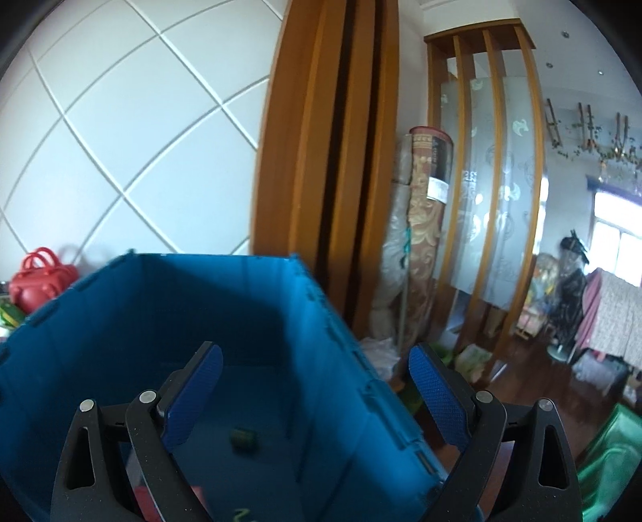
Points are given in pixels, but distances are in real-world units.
Euclidean point column 184, row 299–point column 135, row 167 - 456 mm.
more remote of point column 478, row 304 and point column 184, row 299 - Point column 478, row 304.
Distance (point column 275, row 187, point column 478, row 304) - 1016 mm.
viewer distance to point column 385, row 323 - 1023 mm.
depth reading for point column 135, row 167 - 552 mm.
